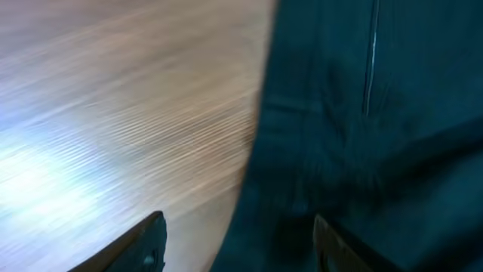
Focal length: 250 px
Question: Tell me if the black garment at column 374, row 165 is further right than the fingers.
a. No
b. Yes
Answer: b.

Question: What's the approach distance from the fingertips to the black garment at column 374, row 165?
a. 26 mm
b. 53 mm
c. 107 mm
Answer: c.

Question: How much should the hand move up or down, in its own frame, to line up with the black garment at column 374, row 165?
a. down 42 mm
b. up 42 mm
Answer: a.

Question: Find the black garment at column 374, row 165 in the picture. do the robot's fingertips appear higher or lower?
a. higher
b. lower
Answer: b.

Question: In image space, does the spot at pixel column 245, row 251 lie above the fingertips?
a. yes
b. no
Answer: b.

